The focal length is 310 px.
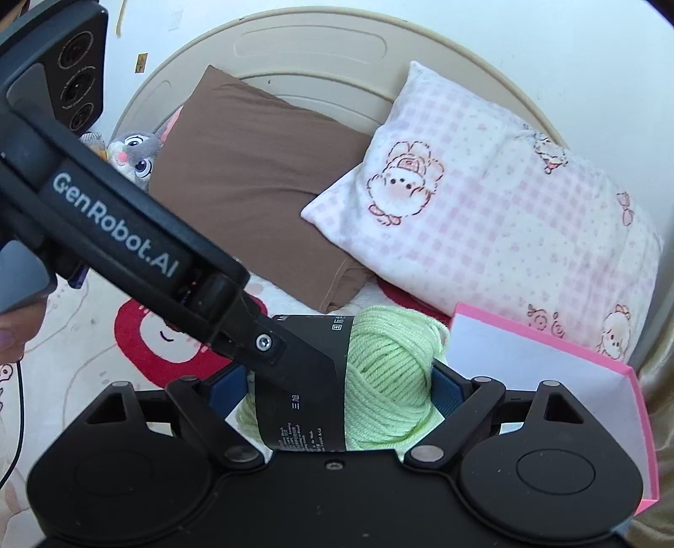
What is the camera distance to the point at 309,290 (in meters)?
0.49

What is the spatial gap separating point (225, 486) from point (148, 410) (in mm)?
43

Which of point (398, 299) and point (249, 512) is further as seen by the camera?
point (398, 299)

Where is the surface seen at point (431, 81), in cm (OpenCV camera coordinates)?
(17.4, -37.8, 45.2)

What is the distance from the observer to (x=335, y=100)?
23.76 inches

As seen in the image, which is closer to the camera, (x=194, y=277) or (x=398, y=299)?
(x=194, y=277)

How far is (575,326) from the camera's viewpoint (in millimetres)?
396

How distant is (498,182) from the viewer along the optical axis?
1.424 feet

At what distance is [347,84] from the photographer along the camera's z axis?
22.72 inches

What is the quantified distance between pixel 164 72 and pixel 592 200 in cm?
117.3

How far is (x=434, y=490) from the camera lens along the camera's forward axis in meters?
0.05

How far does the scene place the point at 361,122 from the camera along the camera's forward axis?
608 millimetres

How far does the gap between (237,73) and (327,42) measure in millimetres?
258

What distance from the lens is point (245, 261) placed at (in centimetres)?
53.6

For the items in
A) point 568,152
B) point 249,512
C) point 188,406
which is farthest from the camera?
point 568,152

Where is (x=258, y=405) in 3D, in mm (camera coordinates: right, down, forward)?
(-31, 46, 119)

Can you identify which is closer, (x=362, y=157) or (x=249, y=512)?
(x=249, y=512)

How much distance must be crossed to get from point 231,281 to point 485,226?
0.47m

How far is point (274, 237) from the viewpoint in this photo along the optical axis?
1.687 feet

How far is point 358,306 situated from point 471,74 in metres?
0.52

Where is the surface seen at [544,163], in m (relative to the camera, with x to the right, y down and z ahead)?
(0.359, -0.220, 0.416)

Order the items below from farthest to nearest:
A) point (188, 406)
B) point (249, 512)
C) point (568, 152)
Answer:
point (568, 152) > point (188, 406) > point (249, 512)

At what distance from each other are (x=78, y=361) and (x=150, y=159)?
2.018ft
